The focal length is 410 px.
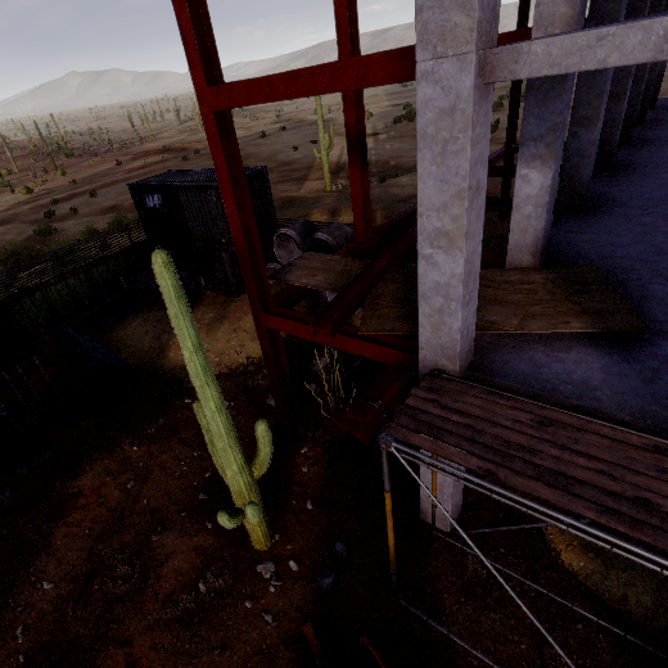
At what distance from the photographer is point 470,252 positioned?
530 centimetres

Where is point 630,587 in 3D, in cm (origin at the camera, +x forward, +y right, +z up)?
(692, 473, -409)

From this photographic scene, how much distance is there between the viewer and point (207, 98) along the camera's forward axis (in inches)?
252

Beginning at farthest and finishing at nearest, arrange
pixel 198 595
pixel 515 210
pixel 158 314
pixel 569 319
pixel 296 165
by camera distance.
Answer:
1. pixel 296 165
2. pixel 158 314
3. pixel 515 210
4. pixel 198 595
5. pixel 569 319

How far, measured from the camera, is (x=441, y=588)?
7.32 metres

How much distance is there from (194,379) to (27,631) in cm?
627

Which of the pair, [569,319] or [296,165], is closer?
[569,319]

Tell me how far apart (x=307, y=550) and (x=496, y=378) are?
5.07 metres

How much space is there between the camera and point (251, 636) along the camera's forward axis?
6894mm

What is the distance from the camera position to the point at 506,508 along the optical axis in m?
8.53

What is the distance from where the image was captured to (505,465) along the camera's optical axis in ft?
14.9

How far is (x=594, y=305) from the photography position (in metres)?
7.13

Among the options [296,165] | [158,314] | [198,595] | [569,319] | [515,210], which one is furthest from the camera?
[296,165]

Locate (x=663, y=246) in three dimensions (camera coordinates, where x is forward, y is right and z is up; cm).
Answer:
(908, 675, 180)

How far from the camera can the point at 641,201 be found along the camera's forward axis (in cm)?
1144

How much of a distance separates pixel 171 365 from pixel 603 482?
42.6 ft

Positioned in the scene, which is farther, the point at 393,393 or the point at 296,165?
the point at 296,165

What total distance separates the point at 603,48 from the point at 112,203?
59.1 metres

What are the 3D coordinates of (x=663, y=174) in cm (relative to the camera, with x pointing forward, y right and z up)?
(1310, 971, 473)

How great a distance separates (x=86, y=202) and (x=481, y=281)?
61851mm

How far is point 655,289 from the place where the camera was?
7.68 meters

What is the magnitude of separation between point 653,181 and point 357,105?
912 cm
